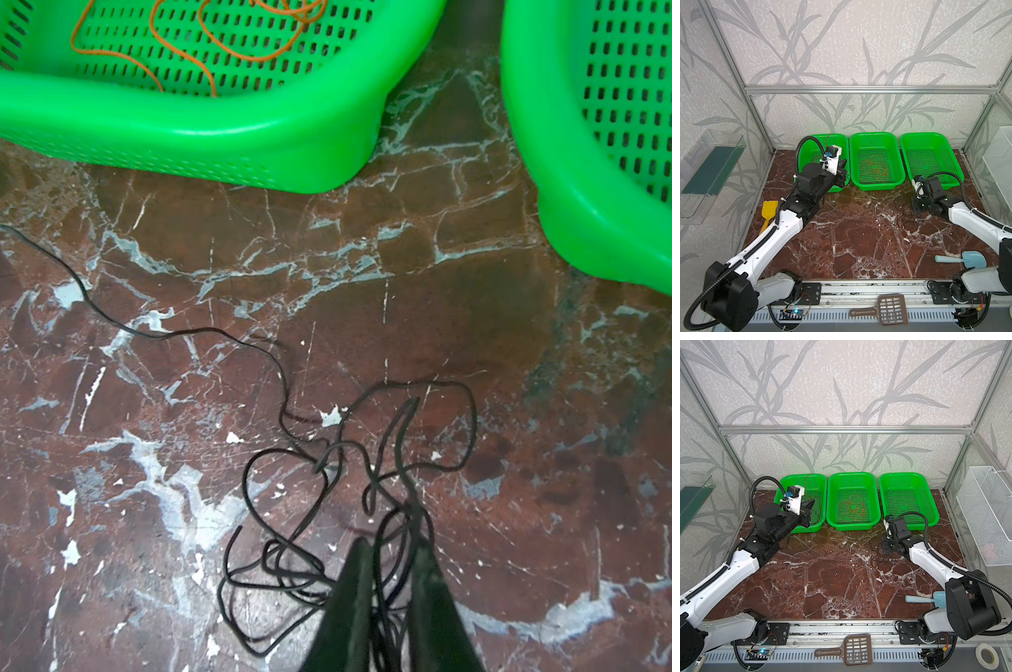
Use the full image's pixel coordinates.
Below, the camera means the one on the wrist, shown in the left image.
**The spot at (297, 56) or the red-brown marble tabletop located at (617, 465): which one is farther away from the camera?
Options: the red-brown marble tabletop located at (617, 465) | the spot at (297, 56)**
the spot at (297, 56)

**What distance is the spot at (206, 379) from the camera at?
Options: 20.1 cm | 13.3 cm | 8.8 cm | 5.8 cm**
20.1 cm

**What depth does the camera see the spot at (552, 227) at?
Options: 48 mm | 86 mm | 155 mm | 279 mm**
155 mm

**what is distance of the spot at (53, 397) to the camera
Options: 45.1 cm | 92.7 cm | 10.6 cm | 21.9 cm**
21.9 cm

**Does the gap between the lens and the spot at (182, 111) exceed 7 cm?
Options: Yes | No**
Yes

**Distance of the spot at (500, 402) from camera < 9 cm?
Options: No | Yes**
No

